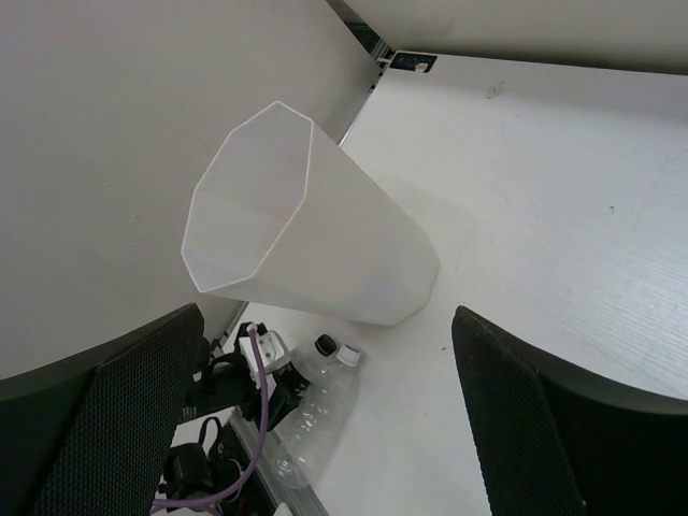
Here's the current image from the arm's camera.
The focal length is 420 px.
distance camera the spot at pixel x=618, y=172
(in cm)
47.9 cm.
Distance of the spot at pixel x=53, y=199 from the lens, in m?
Its depth is about 0.647 m.
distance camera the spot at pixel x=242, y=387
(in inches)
I'd say 21.8 in.
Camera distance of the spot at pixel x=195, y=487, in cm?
The depth is 60.9 cm.
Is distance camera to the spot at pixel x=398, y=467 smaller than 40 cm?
Nope
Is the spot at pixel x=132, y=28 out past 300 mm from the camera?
Yep
